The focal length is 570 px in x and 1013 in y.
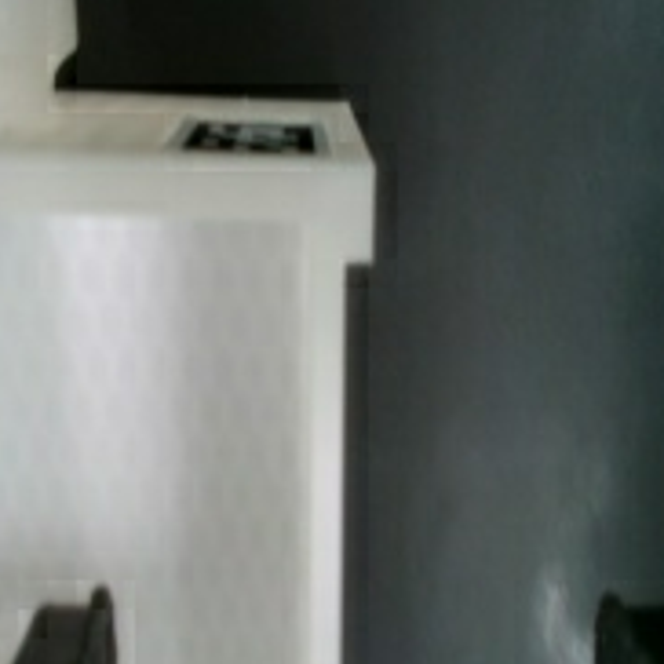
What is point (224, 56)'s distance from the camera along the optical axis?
11.4cm

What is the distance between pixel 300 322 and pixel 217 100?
31 millimetres

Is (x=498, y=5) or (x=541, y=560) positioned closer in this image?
(x=498, y=5)

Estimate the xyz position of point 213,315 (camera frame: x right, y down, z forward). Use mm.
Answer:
(-26, -2, 123)

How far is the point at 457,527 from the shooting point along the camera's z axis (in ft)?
0.45

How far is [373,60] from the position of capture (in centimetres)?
11.6

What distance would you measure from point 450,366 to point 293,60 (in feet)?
0.17

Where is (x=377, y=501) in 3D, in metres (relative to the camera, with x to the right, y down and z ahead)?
(0.011, 0.022, 0.134)

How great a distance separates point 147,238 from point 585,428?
0.328 feet

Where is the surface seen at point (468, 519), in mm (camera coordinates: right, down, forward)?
(32, 25, 136)

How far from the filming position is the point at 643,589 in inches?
5.57

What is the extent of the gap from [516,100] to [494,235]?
16 millimetres

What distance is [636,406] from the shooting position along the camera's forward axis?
13.3 cm

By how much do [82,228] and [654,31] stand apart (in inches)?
4.68

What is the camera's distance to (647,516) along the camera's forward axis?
5.44 inches

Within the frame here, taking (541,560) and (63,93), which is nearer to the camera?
(63,93)

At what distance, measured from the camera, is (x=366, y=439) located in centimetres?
13.1

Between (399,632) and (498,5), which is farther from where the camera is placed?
(399,632)

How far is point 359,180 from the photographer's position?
78 millimetres

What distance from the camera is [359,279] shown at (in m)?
0.12

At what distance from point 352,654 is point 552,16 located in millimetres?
92
